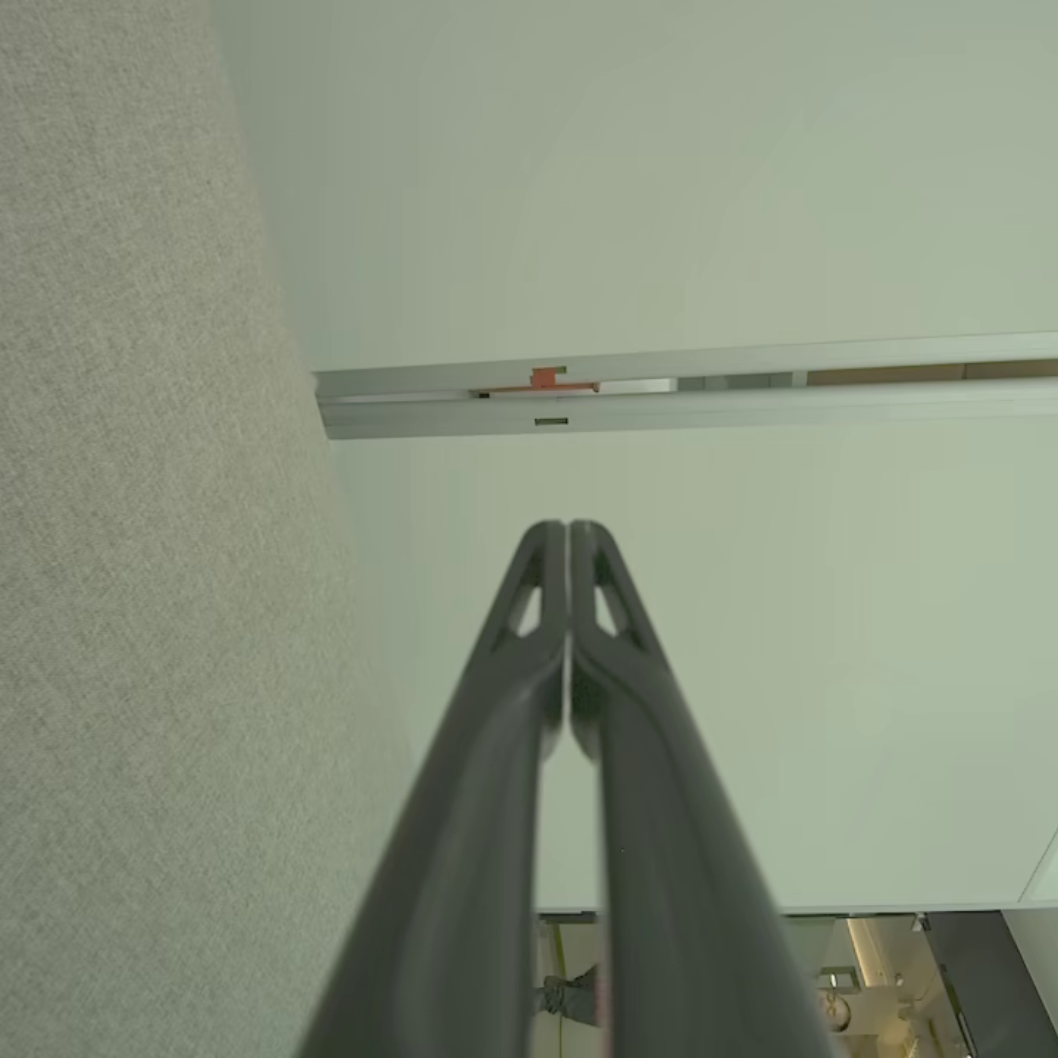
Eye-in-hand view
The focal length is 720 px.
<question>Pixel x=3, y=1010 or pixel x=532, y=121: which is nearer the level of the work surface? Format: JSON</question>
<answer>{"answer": "pixel x=3, y=1010"}</answer>
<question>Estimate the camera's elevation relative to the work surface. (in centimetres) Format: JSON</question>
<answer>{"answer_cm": 16.7}</answer>
